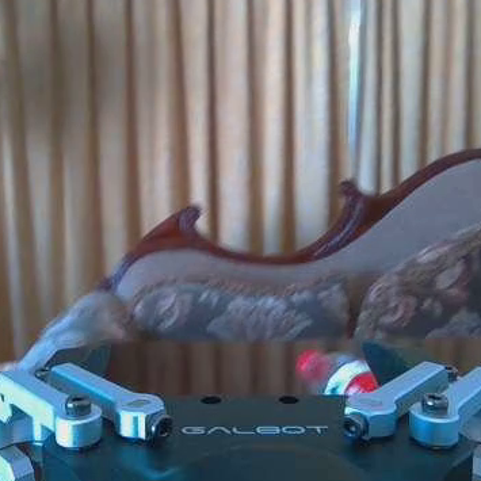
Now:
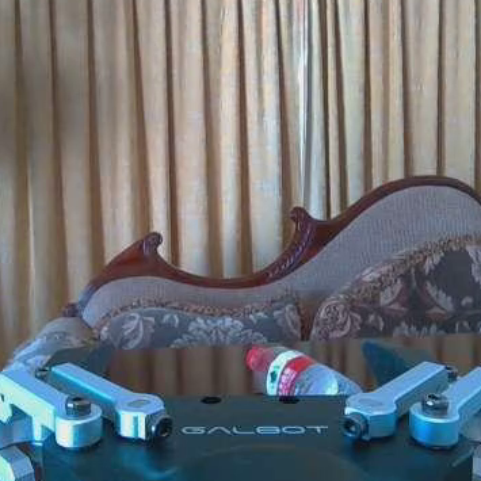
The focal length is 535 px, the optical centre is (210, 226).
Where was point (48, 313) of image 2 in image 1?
[83, 286]
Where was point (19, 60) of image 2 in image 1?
[55, 21]
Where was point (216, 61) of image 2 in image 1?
[261, 22]
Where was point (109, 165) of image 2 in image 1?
[147, 133]
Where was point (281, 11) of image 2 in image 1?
out of view
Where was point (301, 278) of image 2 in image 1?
[349, 257]
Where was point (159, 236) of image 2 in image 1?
[197, 209]
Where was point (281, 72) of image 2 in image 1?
[332, 33]
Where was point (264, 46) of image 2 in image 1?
[315, 5]
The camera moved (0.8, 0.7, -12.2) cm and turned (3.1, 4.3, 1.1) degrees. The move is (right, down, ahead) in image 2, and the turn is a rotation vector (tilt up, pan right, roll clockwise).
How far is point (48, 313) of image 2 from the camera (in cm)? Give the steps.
Same point in image 1: (83, 286)
Lens distortion: small
Without the rotation = (83, 286) rotated by (-3.1, -4.3, -1.1) degrees = (40, 320)
Parallax in x = 40 − 48 = -8 px, too small to triangulate
Depth ≈ 255.9 cm
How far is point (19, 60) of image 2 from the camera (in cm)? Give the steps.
Same point in image 1: (55, 21)
Lens distortion: small
Without the rotation = (55, 21) rotated by (-3.1, -4.3, -1.1) degrees = (10, 52)
Parallax in x = 10 − 19 = -9 px, too small to triangulate
Depth ≈ 244.6 cm
